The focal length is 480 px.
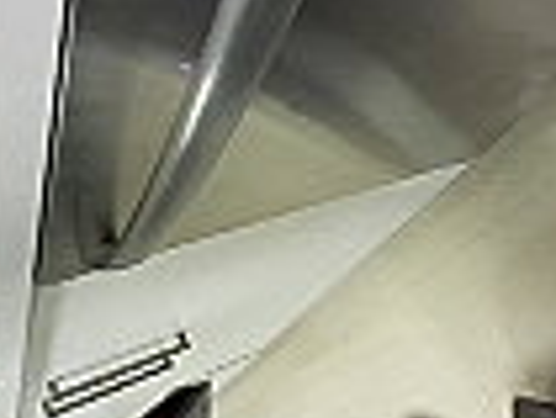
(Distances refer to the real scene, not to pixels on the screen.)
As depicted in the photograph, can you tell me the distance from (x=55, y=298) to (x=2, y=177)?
11.61 inches

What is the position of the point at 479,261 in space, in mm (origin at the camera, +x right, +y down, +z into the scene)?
(414, 109, 980)

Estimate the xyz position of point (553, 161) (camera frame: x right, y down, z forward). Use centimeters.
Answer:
(48.3, -8.4, 82.9)

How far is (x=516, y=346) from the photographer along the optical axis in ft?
3.12

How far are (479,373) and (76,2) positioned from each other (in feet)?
3.52

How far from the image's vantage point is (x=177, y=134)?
0.23 metres

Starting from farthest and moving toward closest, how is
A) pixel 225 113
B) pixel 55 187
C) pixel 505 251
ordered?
1. pixel 505 251
2. pixel 55 187
3. pixel 225 113

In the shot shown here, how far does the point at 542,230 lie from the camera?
34.16 inches

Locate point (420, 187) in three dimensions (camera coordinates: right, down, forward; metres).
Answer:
(0.252, -0.038, 0.838)

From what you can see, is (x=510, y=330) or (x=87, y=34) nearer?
(x=87, y=34)

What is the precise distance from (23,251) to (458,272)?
88.9 cm

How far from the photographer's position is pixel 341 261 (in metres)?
1.03

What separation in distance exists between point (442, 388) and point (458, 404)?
0.05 metres

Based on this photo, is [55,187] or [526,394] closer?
[55,187]

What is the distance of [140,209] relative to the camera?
0.29m

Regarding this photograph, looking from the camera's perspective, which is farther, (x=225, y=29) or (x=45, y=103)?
(x=45, y=103)

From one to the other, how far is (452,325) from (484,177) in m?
0.35

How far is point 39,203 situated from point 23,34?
0.14m

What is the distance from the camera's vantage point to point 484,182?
93.7 centimetres

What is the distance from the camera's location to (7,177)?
273mm

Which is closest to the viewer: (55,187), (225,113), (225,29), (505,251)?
(225,29)

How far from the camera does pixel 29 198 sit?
301 mm

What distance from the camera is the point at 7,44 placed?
20.7cm
